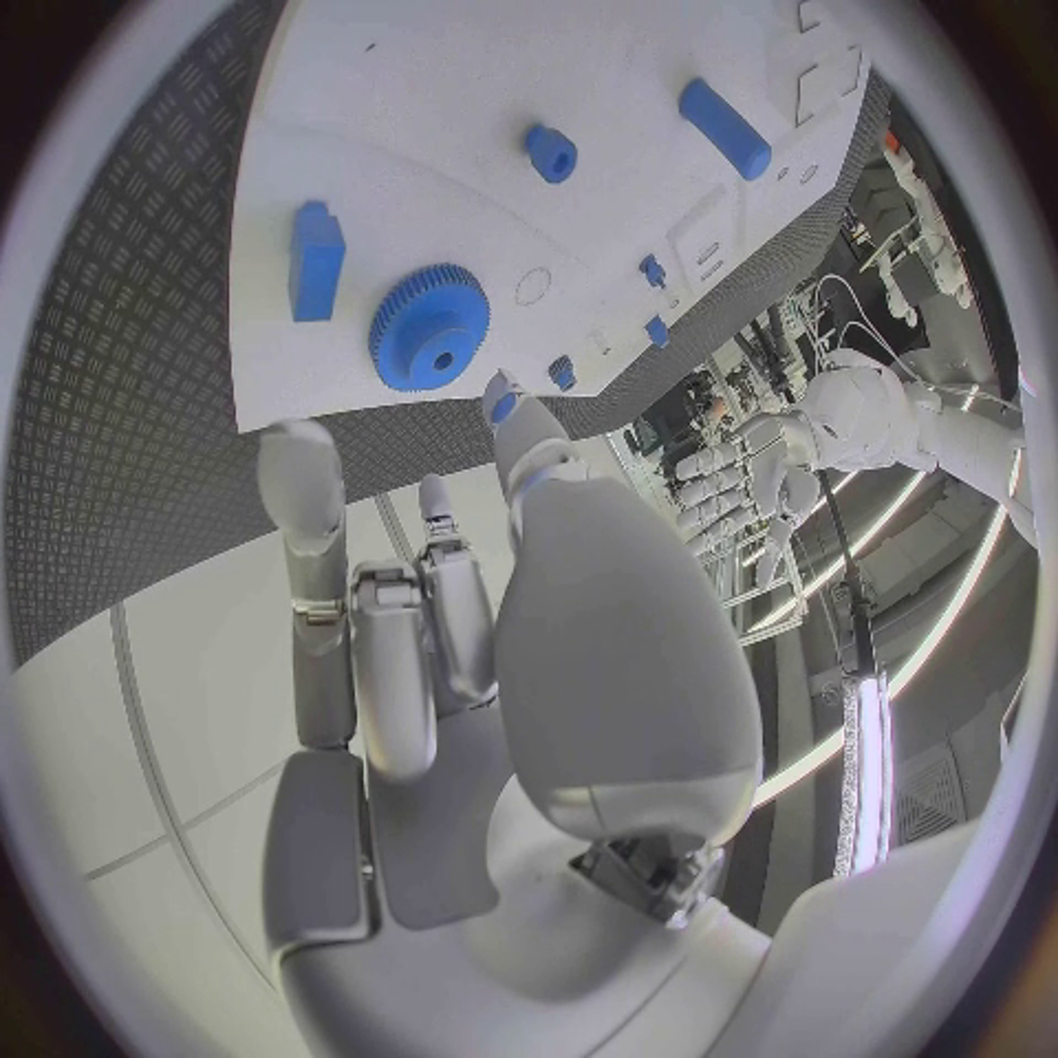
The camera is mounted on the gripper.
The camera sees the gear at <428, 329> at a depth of 11.2 centimeters.
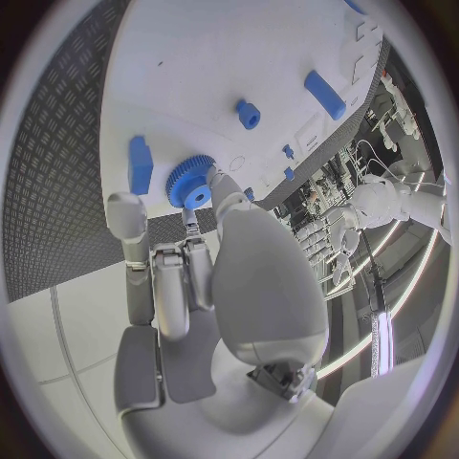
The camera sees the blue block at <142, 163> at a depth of 5.7 centimeters.
